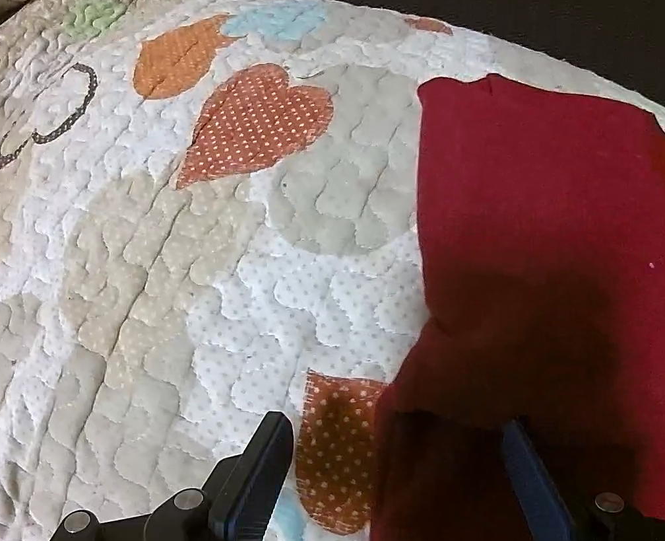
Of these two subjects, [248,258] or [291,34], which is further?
[291,34]

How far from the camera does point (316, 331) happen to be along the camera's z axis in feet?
0.54

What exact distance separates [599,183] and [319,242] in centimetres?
14.1

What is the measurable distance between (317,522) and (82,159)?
0.811ft

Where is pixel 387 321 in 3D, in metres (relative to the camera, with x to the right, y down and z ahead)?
(0.022, 0.021, 0.164)

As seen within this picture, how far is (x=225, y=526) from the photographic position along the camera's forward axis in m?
0.07

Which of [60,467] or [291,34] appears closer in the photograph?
[60,467]

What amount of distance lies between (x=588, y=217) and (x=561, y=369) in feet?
0.25

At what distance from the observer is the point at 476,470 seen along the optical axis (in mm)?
122

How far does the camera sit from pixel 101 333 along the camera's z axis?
171mm

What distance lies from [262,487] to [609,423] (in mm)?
125

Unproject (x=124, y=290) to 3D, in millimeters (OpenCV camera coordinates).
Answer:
(-102, 6, 180)

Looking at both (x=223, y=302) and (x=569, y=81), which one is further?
(x=569, y=81)

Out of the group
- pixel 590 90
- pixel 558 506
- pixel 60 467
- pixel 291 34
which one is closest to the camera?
pixel 558 506

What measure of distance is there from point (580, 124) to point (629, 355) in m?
0.13

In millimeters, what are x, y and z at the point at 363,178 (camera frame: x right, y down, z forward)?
(14, -45, 196)

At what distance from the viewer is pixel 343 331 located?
0.541 ft

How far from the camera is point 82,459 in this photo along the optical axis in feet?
0.48

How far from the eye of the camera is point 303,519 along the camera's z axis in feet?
0.43

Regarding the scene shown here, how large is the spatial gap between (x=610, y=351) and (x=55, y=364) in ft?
0.82

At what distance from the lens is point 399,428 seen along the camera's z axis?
0.440 feet

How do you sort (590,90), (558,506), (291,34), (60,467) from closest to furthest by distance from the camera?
(558,506) → (60,467) → (590,90) → (291,34)

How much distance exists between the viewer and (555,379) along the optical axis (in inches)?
5.09
